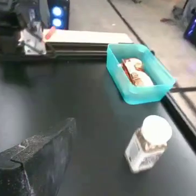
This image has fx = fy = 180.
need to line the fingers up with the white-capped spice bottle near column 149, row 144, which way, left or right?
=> Easy: right.
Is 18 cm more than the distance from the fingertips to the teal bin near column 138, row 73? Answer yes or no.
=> No
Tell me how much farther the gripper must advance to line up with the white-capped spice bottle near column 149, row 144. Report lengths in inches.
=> Roughly 4.6 in.
